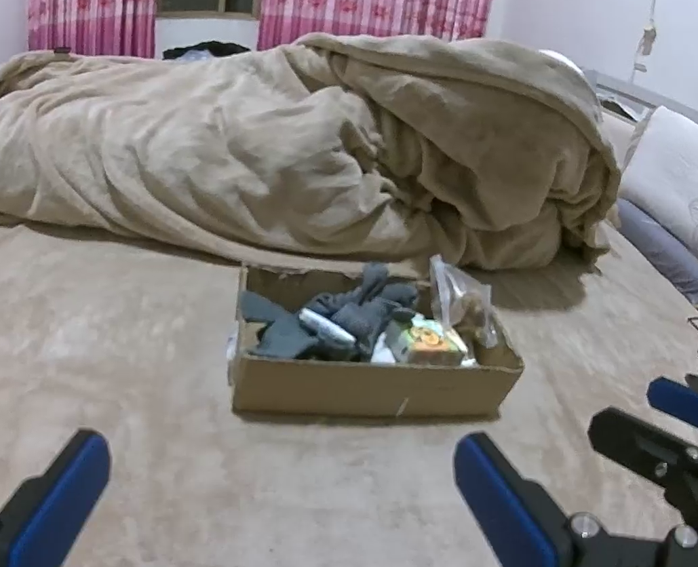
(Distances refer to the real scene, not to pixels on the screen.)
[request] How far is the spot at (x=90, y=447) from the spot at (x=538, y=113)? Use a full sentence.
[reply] The distance separating the spot at (x=90, y=447) and the spot at (x=538, y=113) is roughly 50.1 centimeters.
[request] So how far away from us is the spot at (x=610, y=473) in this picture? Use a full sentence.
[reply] The spot at (x=610, y=473) is at a depth of 34.5 centimeters.
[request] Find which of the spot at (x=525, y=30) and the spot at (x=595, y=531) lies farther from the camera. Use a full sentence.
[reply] Between the spot at (x=525, y=30) and the spot at (x=595, y=531), the object deeper in the scene is the spot at (x=525, y=30).
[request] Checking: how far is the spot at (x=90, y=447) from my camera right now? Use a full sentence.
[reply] The range from the camera to the spot at (x=90, y=447) is 8.7 centimeters.
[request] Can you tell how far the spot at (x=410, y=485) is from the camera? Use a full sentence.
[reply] The camera's distance to the spot at (x=410, y=485) comes out to 30.3 centimeters.
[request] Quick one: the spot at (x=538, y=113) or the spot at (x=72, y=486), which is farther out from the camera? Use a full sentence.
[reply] Depth comparison of the spot at (x=72, y=486) and the spot at (x=538, y=113): the farther is the spot at (x=538, y=113).
